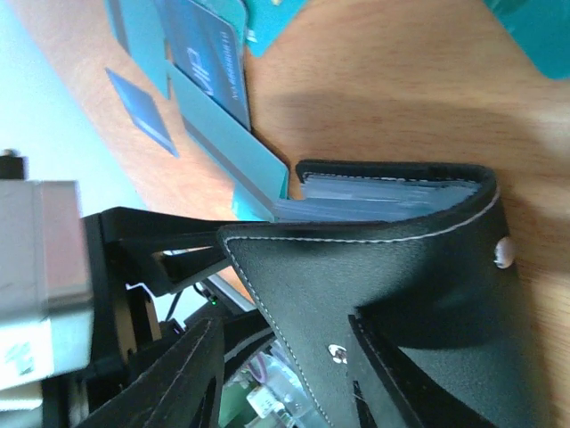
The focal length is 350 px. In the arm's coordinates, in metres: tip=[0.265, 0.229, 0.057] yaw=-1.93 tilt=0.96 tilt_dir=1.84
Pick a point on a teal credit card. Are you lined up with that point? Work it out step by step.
Teal credit card: pixel (537, 24)
Where the gripper would land if it went straight down: (322, 302)
Gap right in the image: about 0.005 m
Gap up in the image: about 0.071 m
Image right, in the arm's axes = (cos(yaw), sin(yaw)) = (cos(-1.93), sin(-1.93)) = (-0.352, -0.936)
Image up, in the arm's axes = (-sin(yaw), cos(yaw)) = (0.936, -0.352)
Move = gap right * image right + gap up * image up = 0.005 * (-0.352, -0.936) + 0.071 * (0.936, -0.352) = (0.065, -0.030) m
New position = tip + move = (0.265, 0.229) + (0.065, -0.030) = (0.330, 0.199) m
Distance to move = sqrt(0.065^2 + (-0.030)^2) = 0.072 m
Lined up (within 0.02 m)? 0.072 >= 0.02, so no
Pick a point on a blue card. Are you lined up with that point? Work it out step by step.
Blue card: pixel (202, 40)
Where the gripper would land if it went straight down: (322, 302)
Gap right in the image: about -0.093 m
Gap up in the image: about 0.030 m
Image right, in the arm's axes = (cos(yaw), sin(yaw)) = (cos(-1.93), sin(-1.93)) = (-0.352, -0.936)
Image up, in the arm's axes = (-sin(yaw), cos(yaw)) = (0.936, -0.352)
Move = gap right * image right + gap up * image up = -0.093 * (-0.352, -0.936) + 0.030 * (0.936, -0.352) = (0.061, 0.076) m
New position = tip + move = (0.265, 0.229) + (0.061, 0.076) = (0.326, 0.305) m
Distance to move = sqrt(0.061^2 + 0.076^2) = 0.097 m
Lined up (within 0.02 m)? 0.097 >= 0.02, so no
